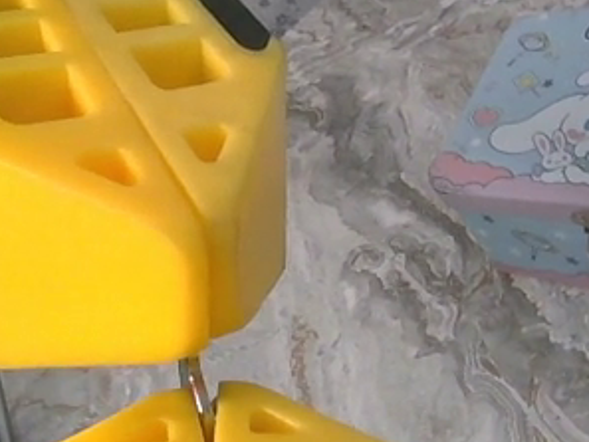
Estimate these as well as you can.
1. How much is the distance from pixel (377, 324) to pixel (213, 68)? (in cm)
approximately 38.3 centimeters
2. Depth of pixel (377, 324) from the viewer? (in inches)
approximately 18.5 inches
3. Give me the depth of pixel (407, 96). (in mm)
approximately 593 millimeters
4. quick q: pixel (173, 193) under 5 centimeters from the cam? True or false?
false
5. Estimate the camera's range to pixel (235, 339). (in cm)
approximately 52.8 centimeters
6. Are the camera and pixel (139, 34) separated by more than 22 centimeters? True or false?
false
